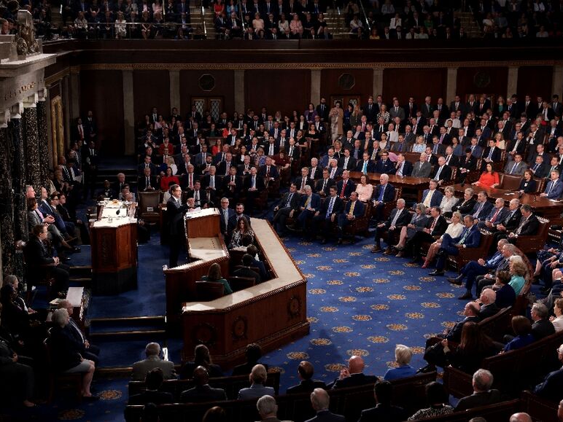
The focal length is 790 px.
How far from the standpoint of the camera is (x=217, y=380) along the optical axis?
758cm

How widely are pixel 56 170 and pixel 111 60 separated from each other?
725cm

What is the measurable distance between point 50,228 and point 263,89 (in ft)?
38.9

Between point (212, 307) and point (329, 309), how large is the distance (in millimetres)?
2717

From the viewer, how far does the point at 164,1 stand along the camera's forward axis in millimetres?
23436

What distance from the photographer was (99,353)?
33.1ft

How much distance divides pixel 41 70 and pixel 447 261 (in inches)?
304

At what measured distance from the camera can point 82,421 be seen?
8.34 m

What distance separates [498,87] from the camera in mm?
24476

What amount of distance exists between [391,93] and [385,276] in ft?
38.0

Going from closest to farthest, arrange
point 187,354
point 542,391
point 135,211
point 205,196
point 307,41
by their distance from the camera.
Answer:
point 542,391 → point 187,354 → point 135,211 → point 205,196 → point 307,41

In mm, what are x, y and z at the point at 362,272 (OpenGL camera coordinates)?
(1421, -1071, -13874)

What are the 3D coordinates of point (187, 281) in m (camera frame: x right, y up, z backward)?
(-1.27, -0.95, -10.67)

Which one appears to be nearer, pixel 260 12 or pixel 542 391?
pixel 542 391

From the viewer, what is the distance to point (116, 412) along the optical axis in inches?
337

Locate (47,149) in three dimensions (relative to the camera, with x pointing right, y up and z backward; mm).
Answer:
(-4765, 1260, -16041)

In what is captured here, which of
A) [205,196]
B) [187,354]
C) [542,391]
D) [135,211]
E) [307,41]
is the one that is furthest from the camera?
[307,41]

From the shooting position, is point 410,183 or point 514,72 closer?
point 410,183

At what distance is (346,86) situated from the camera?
23.9m

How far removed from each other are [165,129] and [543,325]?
14.2 metres

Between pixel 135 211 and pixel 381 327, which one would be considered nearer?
pixel 381 327

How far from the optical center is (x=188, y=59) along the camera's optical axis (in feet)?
75.5

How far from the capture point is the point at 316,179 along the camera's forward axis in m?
17.4
